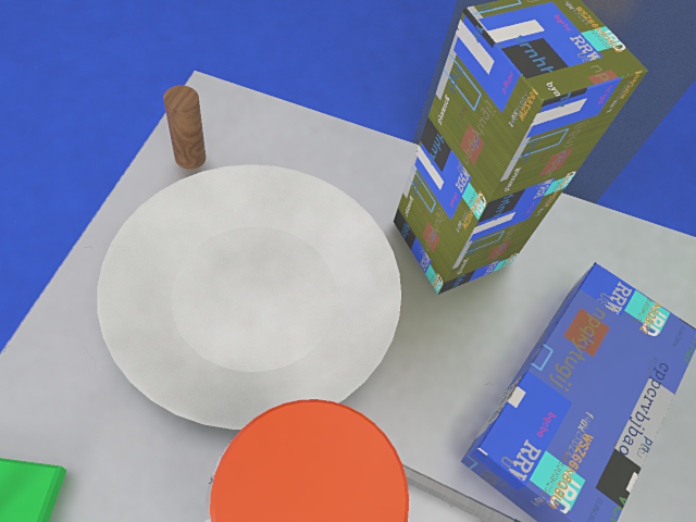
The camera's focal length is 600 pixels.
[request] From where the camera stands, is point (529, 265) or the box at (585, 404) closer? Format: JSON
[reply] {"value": "box at (585, 404)"}
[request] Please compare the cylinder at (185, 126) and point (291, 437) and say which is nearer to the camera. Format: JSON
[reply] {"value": "point (291, 437)"}
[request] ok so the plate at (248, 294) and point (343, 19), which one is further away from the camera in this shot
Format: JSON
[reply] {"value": "point (343, 19)"}
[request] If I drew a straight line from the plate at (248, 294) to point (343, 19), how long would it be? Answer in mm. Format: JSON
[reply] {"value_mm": 1796}
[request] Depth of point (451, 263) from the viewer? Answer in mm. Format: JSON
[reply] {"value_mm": 412}
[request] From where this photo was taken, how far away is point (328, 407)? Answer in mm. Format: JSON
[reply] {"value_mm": 269}
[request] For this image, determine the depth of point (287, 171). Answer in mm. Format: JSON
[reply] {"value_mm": 459}
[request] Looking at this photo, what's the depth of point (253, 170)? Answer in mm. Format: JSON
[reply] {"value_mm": 457}
